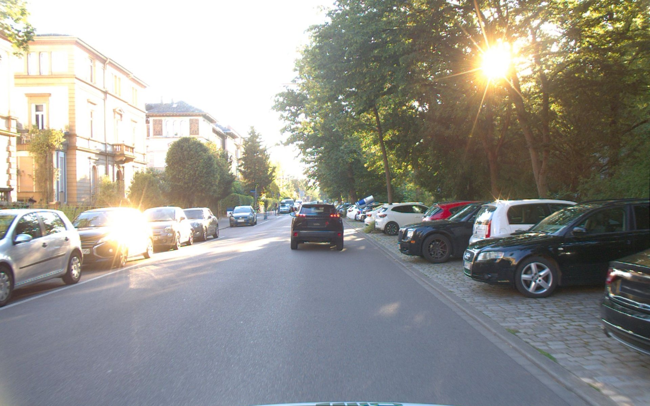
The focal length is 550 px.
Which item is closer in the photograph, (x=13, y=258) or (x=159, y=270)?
(x=13, y=258)

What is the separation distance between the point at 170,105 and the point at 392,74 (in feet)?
215

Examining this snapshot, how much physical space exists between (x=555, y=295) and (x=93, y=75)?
41.1 meters

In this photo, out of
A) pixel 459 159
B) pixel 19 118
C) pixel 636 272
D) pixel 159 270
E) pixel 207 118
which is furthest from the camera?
pixel 207 118

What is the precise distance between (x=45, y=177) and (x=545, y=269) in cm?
3531

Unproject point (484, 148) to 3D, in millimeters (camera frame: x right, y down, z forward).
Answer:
(7253, -2311, 25628)

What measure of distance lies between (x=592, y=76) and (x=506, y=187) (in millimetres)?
6411

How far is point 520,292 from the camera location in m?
8.87

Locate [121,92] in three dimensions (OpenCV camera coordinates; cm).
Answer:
(-1785, -874, 4668)

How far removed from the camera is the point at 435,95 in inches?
1187

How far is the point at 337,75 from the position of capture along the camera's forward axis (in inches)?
836

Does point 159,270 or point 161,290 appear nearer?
point 161,290

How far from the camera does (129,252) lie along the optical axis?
14557 millimetres

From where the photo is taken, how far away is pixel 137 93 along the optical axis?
51.4 m

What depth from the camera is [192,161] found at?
42993 mm

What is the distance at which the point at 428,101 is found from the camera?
29548 mm

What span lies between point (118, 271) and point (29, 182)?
29.1m

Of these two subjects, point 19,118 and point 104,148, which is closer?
point 19,118

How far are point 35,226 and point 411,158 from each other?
72.1 feet

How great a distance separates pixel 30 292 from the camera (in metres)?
9.19

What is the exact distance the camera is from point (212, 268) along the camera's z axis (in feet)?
38.9

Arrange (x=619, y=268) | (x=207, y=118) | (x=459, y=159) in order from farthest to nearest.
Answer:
(x=207, y=118) > (x=459, y=159) > (x=619, y=268)

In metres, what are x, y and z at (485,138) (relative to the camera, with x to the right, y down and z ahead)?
(7.24, -2.73, 25.45)
